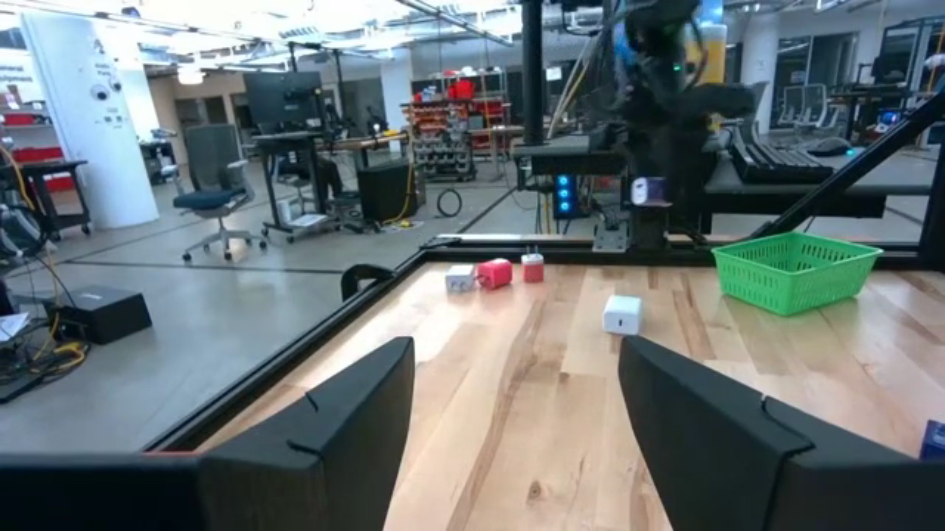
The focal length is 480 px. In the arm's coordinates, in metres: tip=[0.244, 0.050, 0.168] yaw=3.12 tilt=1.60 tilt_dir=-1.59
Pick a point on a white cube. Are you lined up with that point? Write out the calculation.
White cube: pixel (625, 307)
Going straight down, the gripper lands: below the picture
Error right in the picture ≈ 0.136 m
Error up in the picture ≈ 0.385 m
Picture right, in the arm's axes = (cos(yaw), sin(yaw)) = (cos(3.12), sin(3.12)) = (-1.000, 0.022)
Picture up, in the arm's axes = (-sin(yaw), cos(yaw)) = (-0.022, -1.000)
Move = error right * picture right + error up * picture up = 0.136 * (-1.000, 0.022) + 0.385 * (-0.022, -1.000) = (-0.144, -0.382) m
Target = tip + move = (0.244, 0.050) + (-0.144, -0.382) = (0.100, -0.332) m
Length of the move = sqrt((-0.144)^2 + (-0.382)^2) = 0.408 m
Lined up (within 0.02 m)? 0.408 >= 0.02, so no
